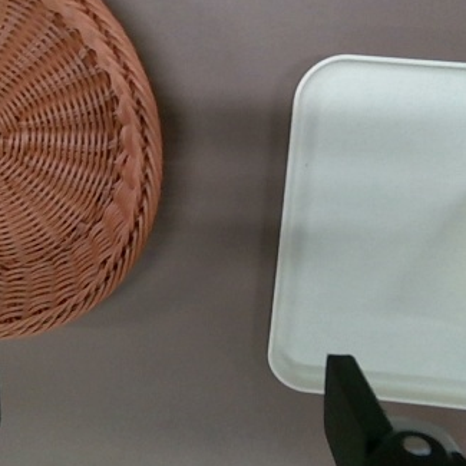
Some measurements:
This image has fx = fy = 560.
Input: if the hand moves 59 centimetres straight ahead, does it still fall short of the tray near 402,142
Output: Nope
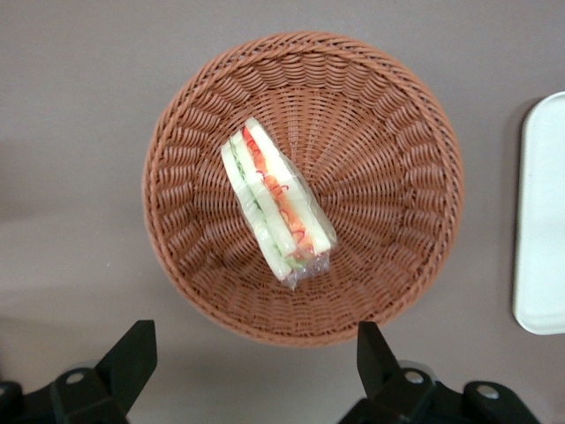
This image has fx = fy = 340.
Input: if the hand moves 9 centimetres straight ahead, does it still fall short of the basket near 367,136
Output: Yep
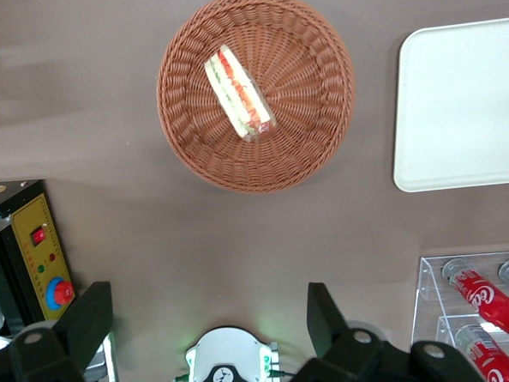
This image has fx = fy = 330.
Input: if the hand moves 90 centimetres straight ahead, does it still fall short of the basket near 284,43
Output: Nope
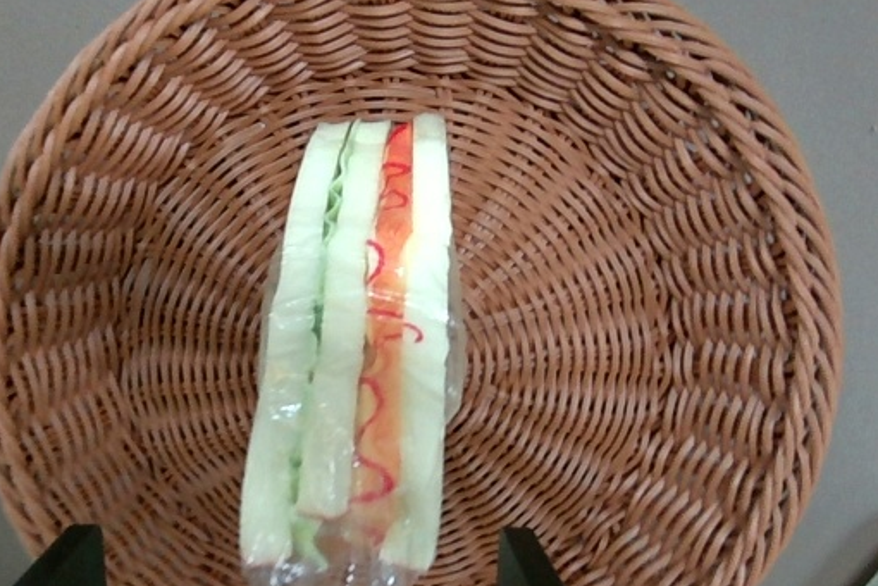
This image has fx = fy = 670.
Input: if the hand moves 20 centimetres straight ahead, does it still fall short of the basket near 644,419
Output: Nope
